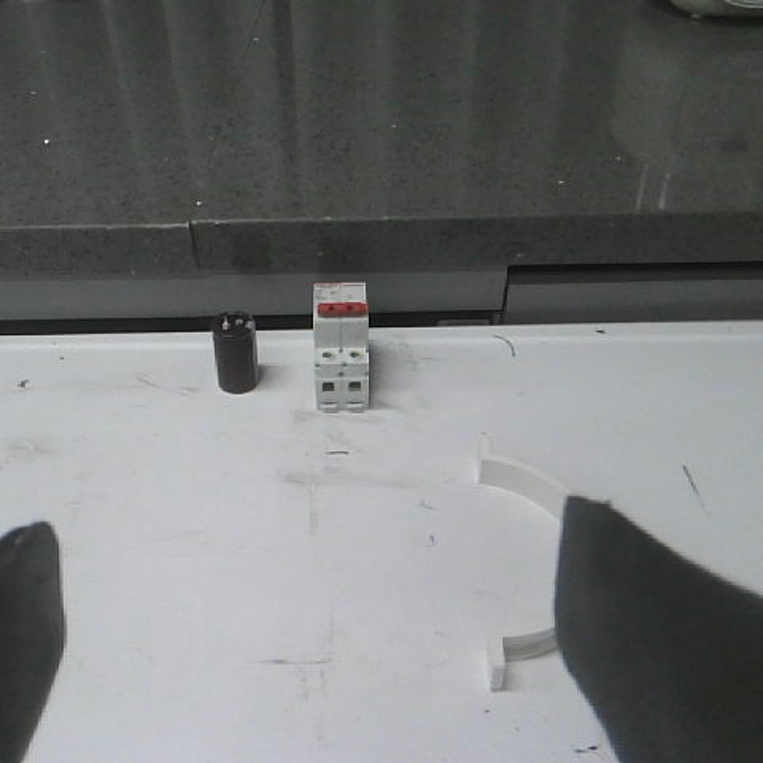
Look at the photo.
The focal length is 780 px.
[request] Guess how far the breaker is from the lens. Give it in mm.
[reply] Around 496 millimeters.
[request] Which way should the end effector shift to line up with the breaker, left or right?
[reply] Right.
